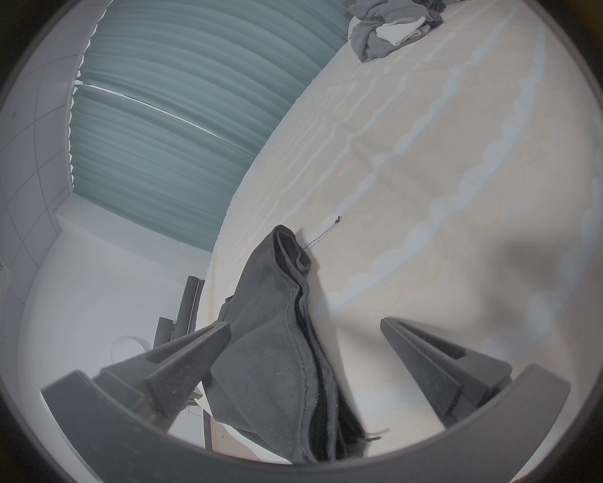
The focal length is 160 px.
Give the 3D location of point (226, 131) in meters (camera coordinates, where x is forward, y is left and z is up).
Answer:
(1.235, 0.675, 0.992)

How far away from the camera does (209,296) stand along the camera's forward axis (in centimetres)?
56.4

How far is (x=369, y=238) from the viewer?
0.120 m

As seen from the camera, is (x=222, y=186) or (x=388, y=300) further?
(x=222, y=186)

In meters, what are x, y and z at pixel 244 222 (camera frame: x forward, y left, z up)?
(0.506, 0.182, 0.061)

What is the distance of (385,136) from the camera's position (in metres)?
0.140

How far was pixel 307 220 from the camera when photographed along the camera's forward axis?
200mm

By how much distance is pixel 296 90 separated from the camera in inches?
42.25

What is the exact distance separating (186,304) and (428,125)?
2431 millimetres

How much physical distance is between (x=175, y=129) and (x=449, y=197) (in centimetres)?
189.3

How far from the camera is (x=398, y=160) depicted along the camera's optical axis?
11.9 cm

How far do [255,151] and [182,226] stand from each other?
55.13 inches

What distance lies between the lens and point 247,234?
1.367 feet

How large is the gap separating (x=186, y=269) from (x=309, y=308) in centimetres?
244.5

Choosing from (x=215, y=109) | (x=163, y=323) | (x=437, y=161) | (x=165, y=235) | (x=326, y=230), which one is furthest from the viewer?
(x=165, y=235)

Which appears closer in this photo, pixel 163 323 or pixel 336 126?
pixel 336 126

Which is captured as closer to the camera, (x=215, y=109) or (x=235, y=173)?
(x=215, y=109)

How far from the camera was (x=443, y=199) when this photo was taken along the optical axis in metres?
0.082

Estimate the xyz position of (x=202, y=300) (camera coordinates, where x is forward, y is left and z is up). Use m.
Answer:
(0.669, 0.456, -0.272)

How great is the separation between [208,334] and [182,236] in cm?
254.9

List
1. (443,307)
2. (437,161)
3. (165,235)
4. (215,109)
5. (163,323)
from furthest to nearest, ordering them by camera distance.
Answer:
1. (165,235)
2. (163,323)
3. (215,109)
4. (437,161)
5. (443,307)

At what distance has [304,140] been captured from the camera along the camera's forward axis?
0.340m

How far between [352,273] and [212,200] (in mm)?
1987
